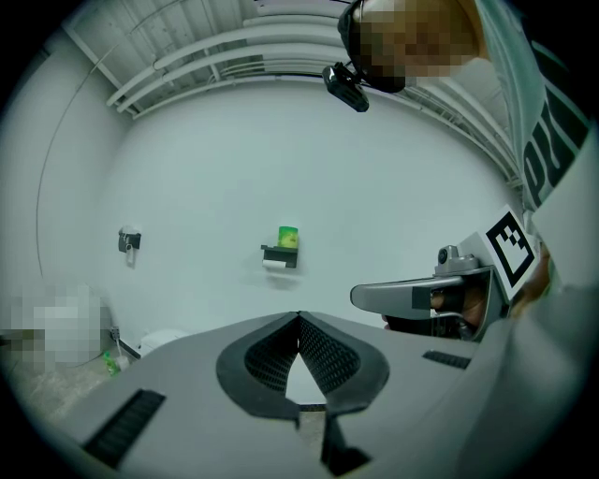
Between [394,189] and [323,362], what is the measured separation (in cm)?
97.0

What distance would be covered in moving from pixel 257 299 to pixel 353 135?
117.5 centimetres

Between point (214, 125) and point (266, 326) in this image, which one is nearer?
point (266, 326)

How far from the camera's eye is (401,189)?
2.461ft

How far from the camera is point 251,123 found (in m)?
0.798

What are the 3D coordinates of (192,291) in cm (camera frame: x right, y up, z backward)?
(-62.5, -29.4, -68.1)

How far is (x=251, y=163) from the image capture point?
2.495ft

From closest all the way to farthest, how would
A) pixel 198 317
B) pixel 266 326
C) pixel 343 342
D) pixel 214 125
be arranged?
pixel 343 342
pixel 266 326
pixel 198 317
pixel 214 125

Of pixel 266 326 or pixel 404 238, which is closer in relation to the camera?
pixel 266 326

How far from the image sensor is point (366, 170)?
2.489 ft

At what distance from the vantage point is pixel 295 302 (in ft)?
2.254

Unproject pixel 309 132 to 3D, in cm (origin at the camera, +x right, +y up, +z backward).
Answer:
(6.1, 70.8, -78.6)

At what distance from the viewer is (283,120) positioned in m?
0.798

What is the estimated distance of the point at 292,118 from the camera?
799mm

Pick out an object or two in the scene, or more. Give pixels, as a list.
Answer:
- wall holder (282, 254)

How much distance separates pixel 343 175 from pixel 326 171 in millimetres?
105

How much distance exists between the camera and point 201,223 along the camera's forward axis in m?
0.720

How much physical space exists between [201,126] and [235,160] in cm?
55.3
